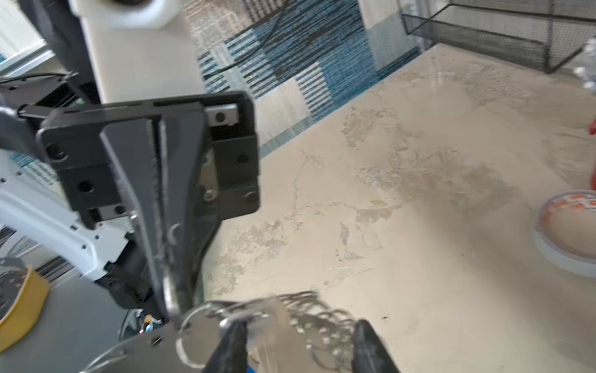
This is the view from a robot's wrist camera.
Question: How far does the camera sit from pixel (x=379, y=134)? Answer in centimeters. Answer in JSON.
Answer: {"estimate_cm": 60.1}

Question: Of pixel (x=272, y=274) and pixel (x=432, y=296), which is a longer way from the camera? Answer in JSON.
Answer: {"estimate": "pixel (x=272, y=274)"}

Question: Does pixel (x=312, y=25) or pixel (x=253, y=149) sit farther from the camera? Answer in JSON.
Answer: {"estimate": "pixel (x=312, y=25)"}

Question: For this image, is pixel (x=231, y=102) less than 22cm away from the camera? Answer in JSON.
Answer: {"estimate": true}

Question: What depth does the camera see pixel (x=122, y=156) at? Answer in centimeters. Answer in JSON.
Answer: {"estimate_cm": 12.7}

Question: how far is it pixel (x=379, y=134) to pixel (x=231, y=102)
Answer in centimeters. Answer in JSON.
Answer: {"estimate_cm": 47.8}

